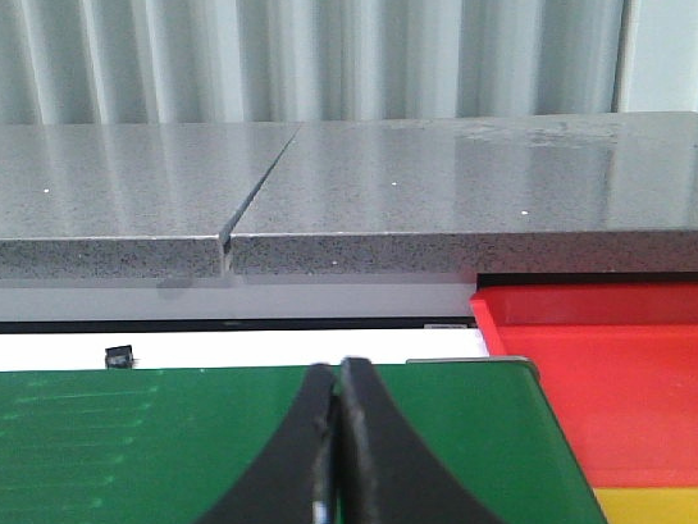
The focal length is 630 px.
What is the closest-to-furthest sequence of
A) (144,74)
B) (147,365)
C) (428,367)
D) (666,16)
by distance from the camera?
(428,367), (147,365), (666,16), (144,74)

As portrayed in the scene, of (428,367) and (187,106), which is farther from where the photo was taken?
(187,106)

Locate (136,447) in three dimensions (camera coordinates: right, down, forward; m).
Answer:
(-0.107, 0.093, 0.322)

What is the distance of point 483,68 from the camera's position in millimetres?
1085

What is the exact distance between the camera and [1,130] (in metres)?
1.078

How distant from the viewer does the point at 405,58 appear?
3.555ft

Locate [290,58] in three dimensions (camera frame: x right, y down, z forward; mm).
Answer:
(-102, -354, 1082)

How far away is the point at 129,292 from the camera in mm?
573

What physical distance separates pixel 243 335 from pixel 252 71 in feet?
2.180

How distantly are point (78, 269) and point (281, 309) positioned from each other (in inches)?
7.09

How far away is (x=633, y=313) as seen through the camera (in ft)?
1.822

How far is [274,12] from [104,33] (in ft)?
0.975

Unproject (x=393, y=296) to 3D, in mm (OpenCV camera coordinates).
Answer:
(40, 31, 570)

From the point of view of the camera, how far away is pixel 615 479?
0.347 m

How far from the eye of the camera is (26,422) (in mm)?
344

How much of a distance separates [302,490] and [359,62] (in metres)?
1.062

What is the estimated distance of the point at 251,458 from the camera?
0.313m

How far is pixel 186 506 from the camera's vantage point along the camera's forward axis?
284mm

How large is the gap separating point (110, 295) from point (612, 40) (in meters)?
0.891

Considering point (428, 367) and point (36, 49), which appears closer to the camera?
point (428, 367)

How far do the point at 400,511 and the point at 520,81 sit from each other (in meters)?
1.087

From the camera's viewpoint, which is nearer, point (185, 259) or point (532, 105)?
point (185, 259)

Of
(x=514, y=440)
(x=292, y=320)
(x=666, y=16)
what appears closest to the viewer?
(x=514, y=440)
